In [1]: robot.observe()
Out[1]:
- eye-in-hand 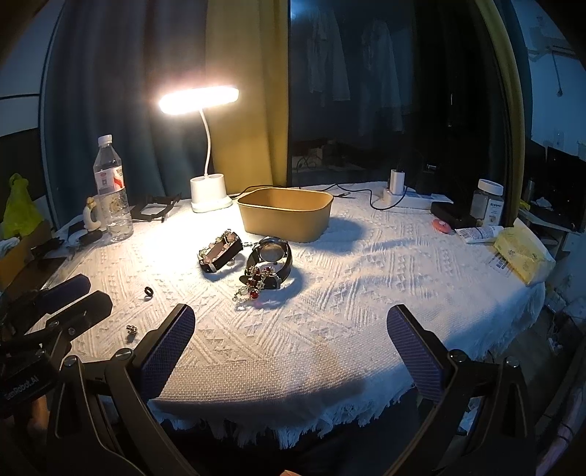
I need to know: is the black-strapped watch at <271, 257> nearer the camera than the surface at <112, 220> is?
yes
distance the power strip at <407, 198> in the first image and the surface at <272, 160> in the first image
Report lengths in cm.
38.6cm
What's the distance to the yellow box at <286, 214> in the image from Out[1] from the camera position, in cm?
34.3cm
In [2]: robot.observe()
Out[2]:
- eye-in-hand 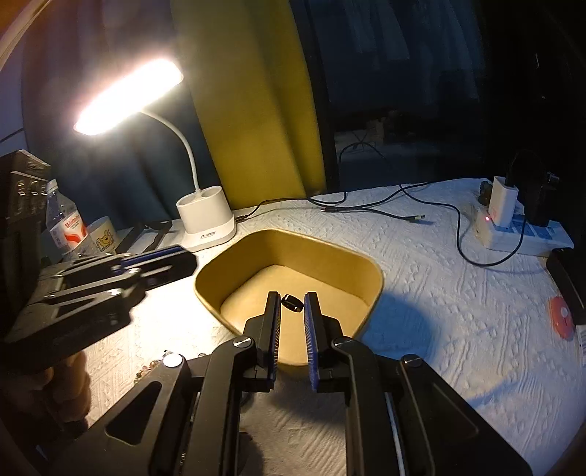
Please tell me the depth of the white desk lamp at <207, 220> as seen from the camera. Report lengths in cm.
38.1cm
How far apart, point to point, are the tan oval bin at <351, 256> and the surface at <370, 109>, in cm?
30.7cm
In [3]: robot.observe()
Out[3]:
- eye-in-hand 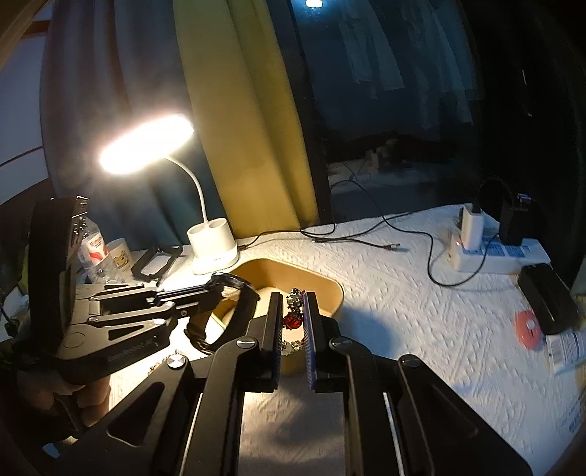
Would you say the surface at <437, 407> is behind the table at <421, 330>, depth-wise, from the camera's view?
no
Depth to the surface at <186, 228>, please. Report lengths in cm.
54.0cm
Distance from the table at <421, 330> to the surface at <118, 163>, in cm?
46.1cm
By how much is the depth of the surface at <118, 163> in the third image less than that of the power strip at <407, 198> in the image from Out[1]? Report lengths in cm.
24.6cm
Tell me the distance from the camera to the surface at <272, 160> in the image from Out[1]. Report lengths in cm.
62.6cm
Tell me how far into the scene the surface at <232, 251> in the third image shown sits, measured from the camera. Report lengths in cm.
45.9cm
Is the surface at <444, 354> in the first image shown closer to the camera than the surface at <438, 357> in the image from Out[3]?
yes
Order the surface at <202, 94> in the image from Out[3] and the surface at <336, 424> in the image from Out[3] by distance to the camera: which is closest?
the surface at <336, 424> in the image from Out[3]
